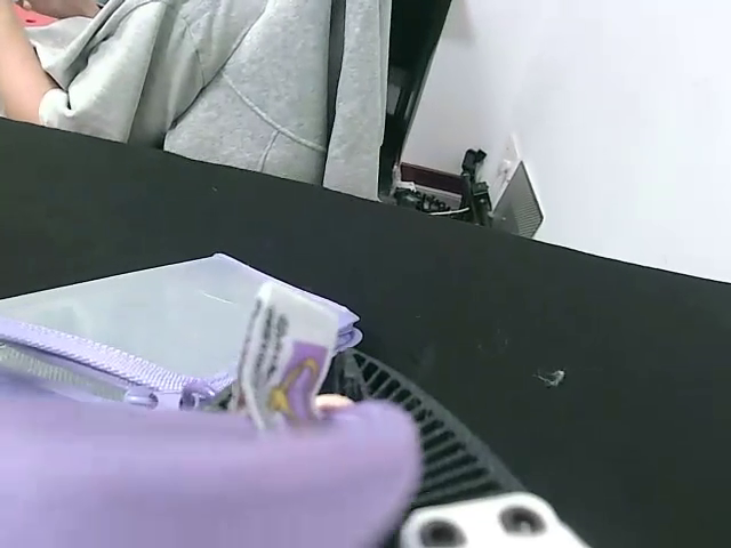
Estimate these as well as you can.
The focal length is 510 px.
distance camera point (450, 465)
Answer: It's 8.9 cm away.
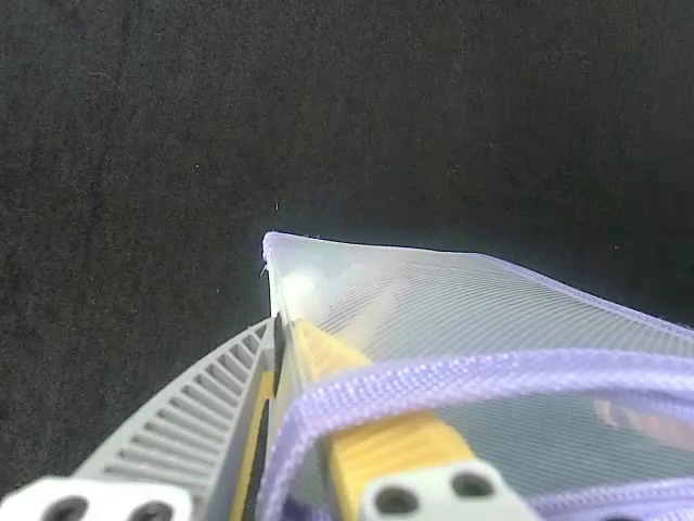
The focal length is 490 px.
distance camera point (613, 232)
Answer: It's 28.6 cm away.
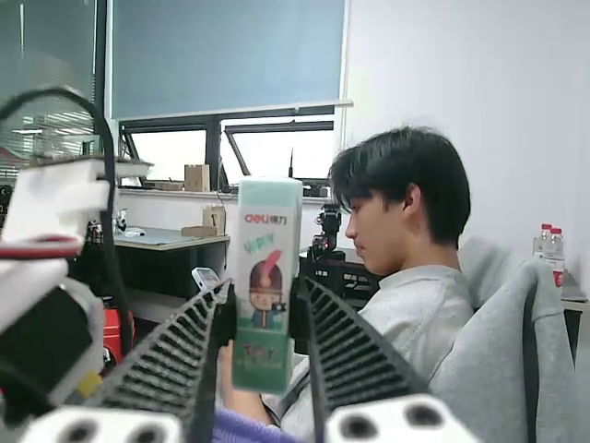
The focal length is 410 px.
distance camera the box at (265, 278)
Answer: It's 12.8 cm away.
